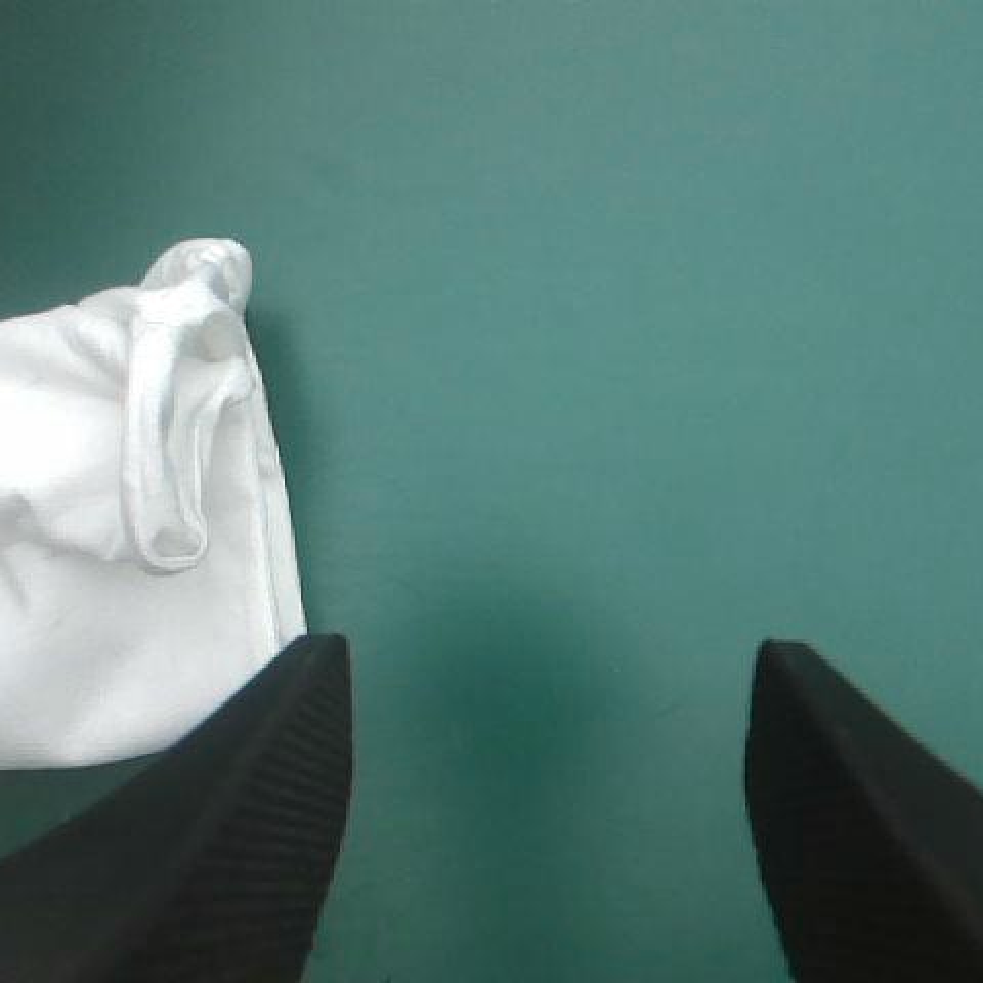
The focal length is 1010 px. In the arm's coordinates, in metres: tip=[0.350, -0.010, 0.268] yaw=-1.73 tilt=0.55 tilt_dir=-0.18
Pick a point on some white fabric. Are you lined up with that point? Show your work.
White fabric: pixel (93, 578)
Going straight down, the gripper lands at: (531, 667)
Gap right in the image ~ -0.120 m
Gap up in the image ~ 0.023 m
Image right, in the arm's axes = (cos(yaw), sin(yaw)) = (cos(-1.73), sin(-1.73)) = (-0.159, -0.987)
Image up, in the arm's axes = (-sin(yaw), cos(yaw)) = (0.987, -0.159)
Move = gap right * image right + gap up * image up = -0.120 * (-0.159, -0.987) + 0.023 * (0.987, -0.159) = (0.042, 0.115) m
Target = tip + move = (0.350, -0.010) + (0.042, 0.115) = (0.392, 0.105) m
Distance to move = sqrt(0.042**2 + 0.115**2) = 0.122 m
Lined up (within 0.02 m)? 0.122 >= 0.02, so no
